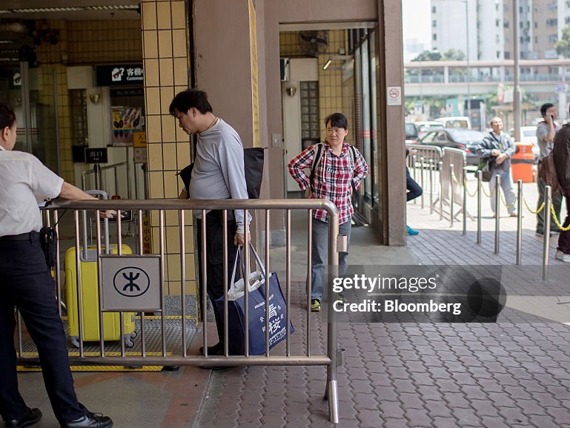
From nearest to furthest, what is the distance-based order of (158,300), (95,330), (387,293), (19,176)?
1. (19,176)
2. (158,300)
3. (95,330)
4. (387,293)

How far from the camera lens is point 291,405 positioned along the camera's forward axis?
15.5ft

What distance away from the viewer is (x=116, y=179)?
1526cm

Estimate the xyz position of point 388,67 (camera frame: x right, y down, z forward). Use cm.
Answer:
(140, -200, 1021)

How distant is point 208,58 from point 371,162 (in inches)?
257

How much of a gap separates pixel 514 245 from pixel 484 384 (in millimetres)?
5888

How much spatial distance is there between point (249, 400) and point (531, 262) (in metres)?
5.68

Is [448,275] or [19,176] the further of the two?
[448,275]

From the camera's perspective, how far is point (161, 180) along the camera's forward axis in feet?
21.3

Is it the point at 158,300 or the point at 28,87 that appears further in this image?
the point at 28,87

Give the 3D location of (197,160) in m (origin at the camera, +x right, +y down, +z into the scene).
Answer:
(-0.62, -0.38, 5.27)

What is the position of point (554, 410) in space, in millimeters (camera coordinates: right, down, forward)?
(1639, 1195, 4624)

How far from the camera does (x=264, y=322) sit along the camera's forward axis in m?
4.99

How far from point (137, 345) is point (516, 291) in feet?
13.6

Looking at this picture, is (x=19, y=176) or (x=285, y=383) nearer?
(x=19, y=176)

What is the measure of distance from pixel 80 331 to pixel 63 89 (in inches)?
494

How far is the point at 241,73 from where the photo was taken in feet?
21.6

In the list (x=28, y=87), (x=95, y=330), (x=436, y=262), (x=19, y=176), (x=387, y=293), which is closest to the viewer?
(x=19, y=176)

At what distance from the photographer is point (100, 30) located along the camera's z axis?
1638cm

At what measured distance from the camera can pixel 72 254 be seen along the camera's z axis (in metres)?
5.53

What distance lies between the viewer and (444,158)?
13.9m

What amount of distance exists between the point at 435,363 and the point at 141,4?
383cm

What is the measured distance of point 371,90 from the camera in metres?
12.2
